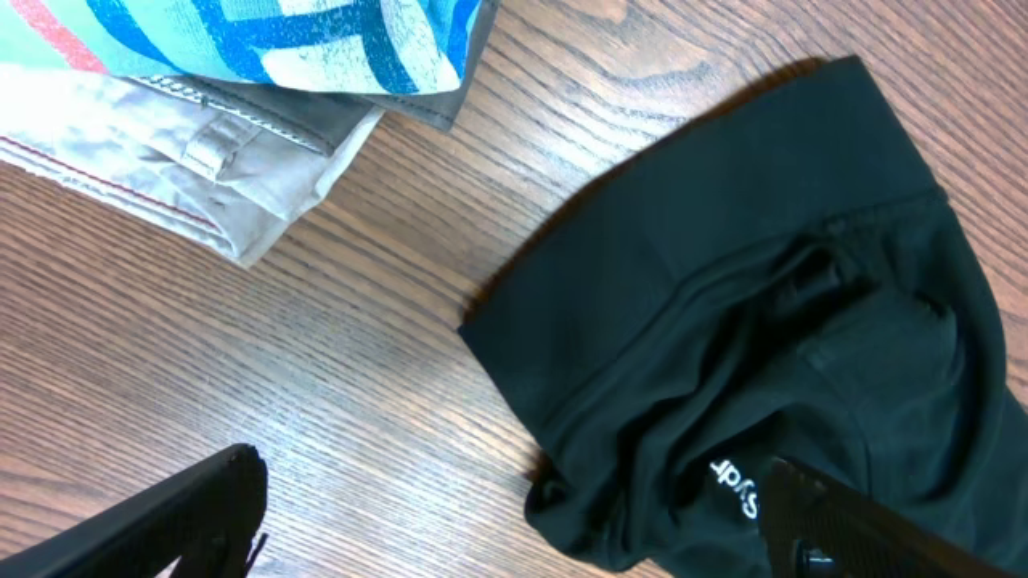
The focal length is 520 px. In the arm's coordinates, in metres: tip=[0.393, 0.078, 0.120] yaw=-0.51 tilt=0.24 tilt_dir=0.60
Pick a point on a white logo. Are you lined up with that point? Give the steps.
White logo: at (730, 479)
Where the gripper would land: (481, 303)
Error right in the image: about 0.098 m
Error up in the image: about -0.067 m
Image right, in the arm's axes = (cos(yaw), sin(yaw)) = (cos(-0.51), sin(-0.51)) = (0.873, -0.488)
Image up, in the arm's axes = (-sin(yaw), cos(yaw)) = (0.488, 0.873)
Move = error right * image right + error up * image up = 0.098 * (0.873, -0.488) + (-0.067) * (0.488, 0.873) = (0.053, -0.106) m
New position = tip + move = (0.393, 0.078) + (0.053, -0.106) = (0.446, -0.028) m
Distance to move = sqrt(0.053^2 + (-0.106)^2) = 0.119 m
Lined up (within 0.02 m)? 0.119 >= 0.02, so no
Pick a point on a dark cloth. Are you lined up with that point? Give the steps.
Dark cloth: at (744, 318)
Where the gripper would land: (481, 303)
Error right in the image: about 0.107 m
Error up in the image: about -0.005 m
Image right, in the arm's axes = (cos(yaw), sin(yaw)) = (cos(-0.51), sin(-0.51)) = (0.873, -0.488)
Image up, in the arm's axes = (-sin(yaw), cos(yaw)) = (0.488, 0.873)
Move = error right * image right + error up * image up = 0.107 * (0.873, -0.488) + (-0.005) * (0.488, 0.873) = (0.091, -0.057) m
New position = tip + move = (0.393, 0.078) + (0.091, -0.057) = (0.484, 0.021) m
Distance to move = sqrt(0.091^2 + (-0.057)^2) = 0.107 m
Lined up (within 0.02 m)? 0.107 >= 0.02, so no
